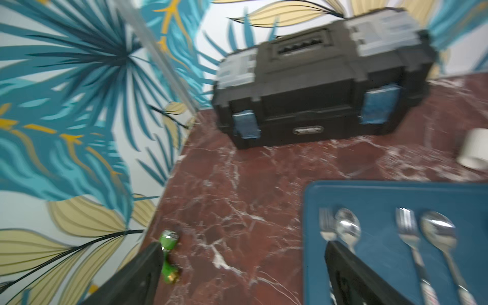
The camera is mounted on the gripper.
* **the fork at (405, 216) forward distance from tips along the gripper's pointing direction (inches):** 5.8
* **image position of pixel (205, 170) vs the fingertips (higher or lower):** higher
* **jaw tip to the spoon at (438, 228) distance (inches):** 13.7
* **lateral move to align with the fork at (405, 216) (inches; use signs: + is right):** 10.8
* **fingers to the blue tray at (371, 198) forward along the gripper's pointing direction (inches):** 7.4
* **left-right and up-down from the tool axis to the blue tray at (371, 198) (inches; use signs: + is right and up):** (9.6, -5.3)
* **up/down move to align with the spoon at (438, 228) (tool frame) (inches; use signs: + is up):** -5.1
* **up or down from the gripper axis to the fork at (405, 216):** down
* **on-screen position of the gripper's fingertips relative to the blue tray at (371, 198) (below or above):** below
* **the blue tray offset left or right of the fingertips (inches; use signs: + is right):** 9.6
